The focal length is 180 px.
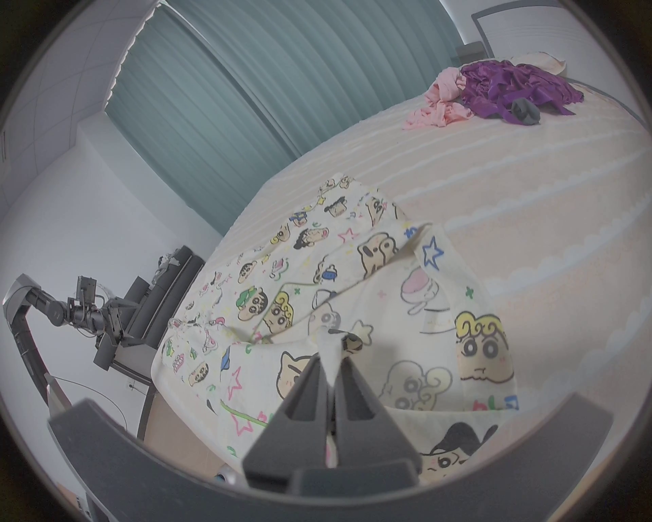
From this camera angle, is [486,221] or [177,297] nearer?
[486,221]

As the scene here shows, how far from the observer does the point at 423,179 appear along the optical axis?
21.6 centimetres

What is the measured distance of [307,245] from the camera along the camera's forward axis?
0.268 m

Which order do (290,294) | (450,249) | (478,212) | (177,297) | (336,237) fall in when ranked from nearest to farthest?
(450,249)
(478,212)
(290,294)
(336,237)
(177,297)

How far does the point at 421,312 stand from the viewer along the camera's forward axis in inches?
4.56

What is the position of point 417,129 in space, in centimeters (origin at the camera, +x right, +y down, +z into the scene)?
(23.1, -33.0, 35.0)

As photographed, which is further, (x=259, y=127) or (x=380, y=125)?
(x=259, y=127)

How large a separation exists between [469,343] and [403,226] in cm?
10.5

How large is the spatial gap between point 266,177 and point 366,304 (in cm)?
193.5

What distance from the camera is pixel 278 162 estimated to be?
1.576 metres

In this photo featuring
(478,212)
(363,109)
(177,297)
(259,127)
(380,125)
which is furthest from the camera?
(177,297)

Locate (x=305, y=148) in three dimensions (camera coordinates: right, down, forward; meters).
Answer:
(-0.182, -1.017, 1.416)

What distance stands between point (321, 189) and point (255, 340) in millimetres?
306

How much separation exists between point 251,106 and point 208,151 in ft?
2.351

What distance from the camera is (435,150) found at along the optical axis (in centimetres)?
24.7

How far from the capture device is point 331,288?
18.1 centimetres

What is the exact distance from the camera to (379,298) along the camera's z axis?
5.68 inches

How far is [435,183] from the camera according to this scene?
0.197 metres

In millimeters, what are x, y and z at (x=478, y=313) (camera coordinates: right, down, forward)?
(94, 32, 85)

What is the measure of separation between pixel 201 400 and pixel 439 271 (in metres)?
0.286

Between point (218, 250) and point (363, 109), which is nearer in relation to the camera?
point (218, 250)

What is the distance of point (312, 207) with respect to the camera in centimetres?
36.2

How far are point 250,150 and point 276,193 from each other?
1243mm
